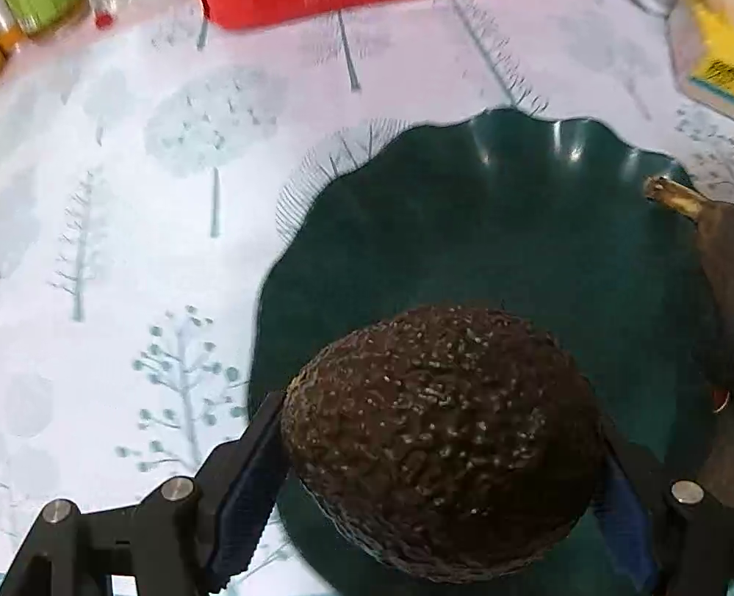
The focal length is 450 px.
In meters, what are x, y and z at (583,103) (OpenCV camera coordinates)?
(0.127, -0.117, 0.231)

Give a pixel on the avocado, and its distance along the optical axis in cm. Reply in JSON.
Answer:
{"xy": [441, 440], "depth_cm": 7.6}

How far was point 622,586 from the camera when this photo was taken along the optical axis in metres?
0.132

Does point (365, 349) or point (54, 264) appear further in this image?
point (54, 264)

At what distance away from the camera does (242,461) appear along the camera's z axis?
0.088m

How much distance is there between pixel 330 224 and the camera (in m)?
0.179

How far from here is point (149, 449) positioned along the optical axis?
173mm

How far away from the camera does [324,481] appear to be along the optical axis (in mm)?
85

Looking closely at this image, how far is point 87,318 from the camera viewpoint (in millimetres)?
196

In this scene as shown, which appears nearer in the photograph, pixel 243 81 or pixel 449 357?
pixel 449 357

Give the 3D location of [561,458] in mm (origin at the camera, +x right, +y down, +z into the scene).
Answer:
(36, 31, 76)

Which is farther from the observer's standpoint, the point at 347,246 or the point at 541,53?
the point at 541,53

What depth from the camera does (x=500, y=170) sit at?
196 millimetres

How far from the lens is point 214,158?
226 mm

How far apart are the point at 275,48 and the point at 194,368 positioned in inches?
8.08

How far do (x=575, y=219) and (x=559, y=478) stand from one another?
0.499ft

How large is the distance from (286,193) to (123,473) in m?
0.153

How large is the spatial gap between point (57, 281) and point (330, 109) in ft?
0.586
